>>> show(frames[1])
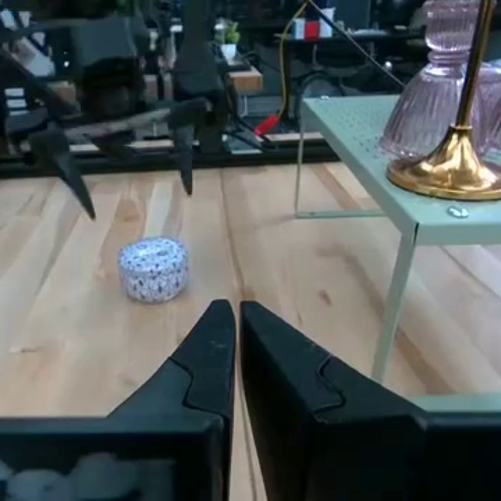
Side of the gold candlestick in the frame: right.
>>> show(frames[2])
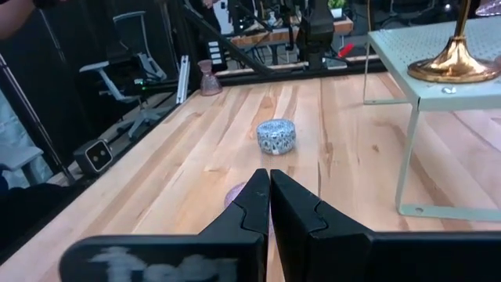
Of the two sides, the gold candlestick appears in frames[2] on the right.
